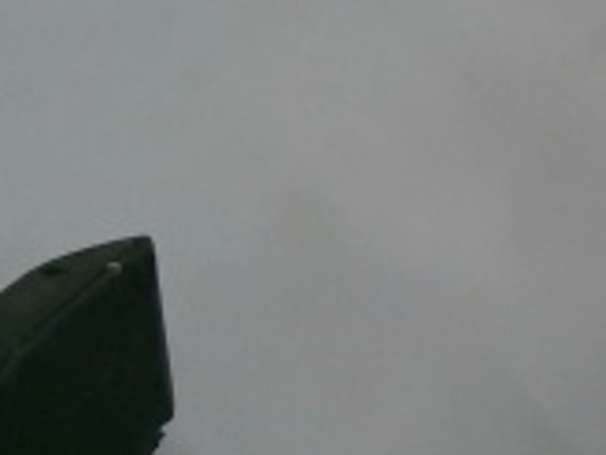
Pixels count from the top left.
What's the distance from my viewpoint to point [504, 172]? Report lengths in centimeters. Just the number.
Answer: 14.8
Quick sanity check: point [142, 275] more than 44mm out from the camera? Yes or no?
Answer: Yes.
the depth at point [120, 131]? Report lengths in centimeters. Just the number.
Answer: 16.8
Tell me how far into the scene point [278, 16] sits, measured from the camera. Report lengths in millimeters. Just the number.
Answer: 174
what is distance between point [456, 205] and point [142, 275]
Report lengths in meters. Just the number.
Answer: 0.073
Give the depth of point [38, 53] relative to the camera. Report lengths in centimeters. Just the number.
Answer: 18.1
